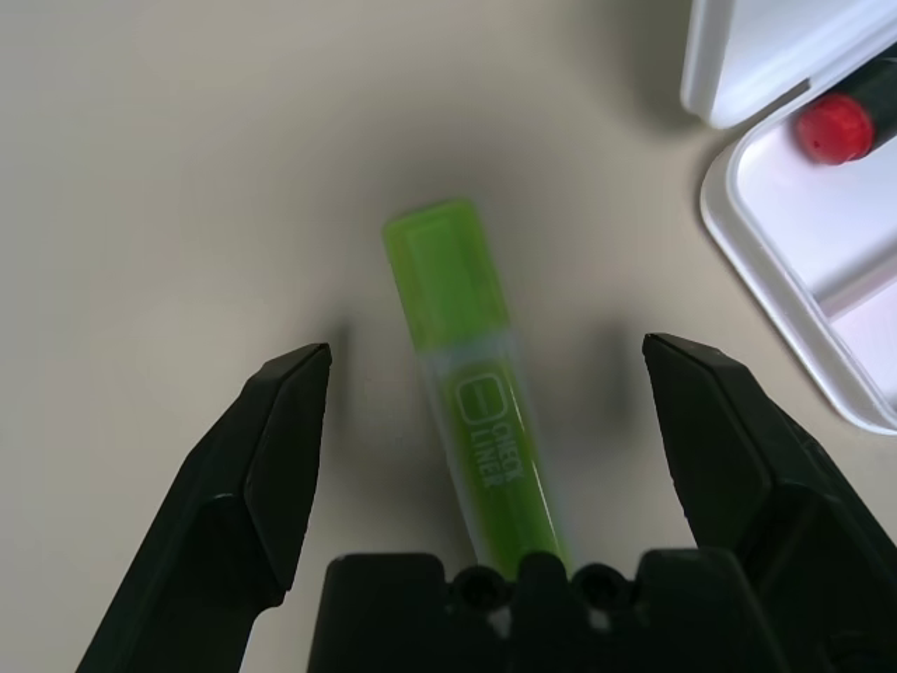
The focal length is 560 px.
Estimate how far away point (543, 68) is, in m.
0.14
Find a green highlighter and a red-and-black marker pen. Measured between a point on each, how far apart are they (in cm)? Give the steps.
Green highlighter: pixel (446, 279), depth ≈ 13.4 cm
Red-and-black marker pen: pixel (851, 119), depth ≈ 12.6 cm
Offset across the image ≈ 10.0 cm
Depth offset = 13.4 - 12.6 = 0.8 cm
Straight-line distance = √(offset across the image² + depth offset²) = √(10.0² + 0.8²) = 10.0 cm
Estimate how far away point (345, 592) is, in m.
0.06
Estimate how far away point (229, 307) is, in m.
0.15
